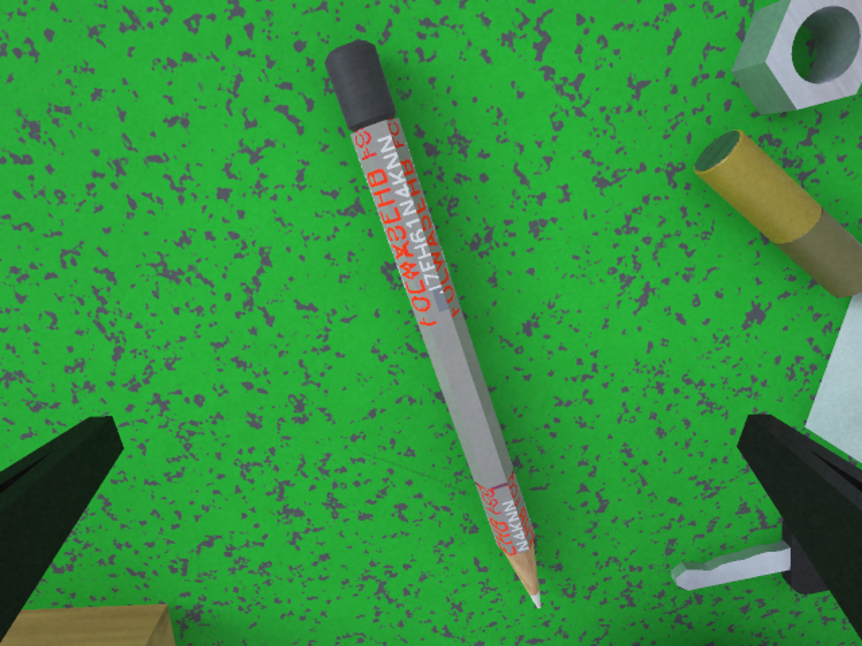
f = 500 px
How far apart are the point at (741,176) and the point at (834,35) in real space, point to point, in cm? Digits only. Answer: 3.1
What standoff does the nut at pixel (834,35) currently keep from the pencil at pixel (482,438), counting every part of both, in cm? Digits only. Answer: 6.6
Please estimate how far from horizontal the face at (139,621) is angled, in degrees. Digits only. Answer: 90
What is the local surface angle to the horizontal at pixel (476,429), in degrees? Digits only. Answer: 0
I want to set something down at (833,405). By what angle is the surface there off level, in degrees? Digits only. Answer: 90
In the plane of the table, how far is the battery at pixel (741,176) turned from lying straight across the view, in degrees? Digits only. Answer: 36
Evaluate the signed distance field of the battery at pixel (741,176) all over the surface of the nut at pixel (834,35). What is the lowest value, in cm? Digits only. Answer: 0.7
